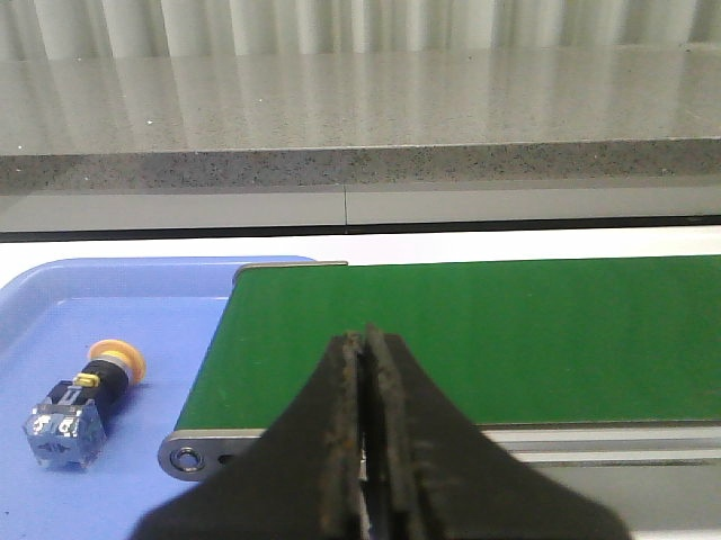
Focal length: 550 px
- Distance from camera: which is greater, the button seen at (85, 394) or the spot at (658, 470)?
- the button seen at (85, 394)
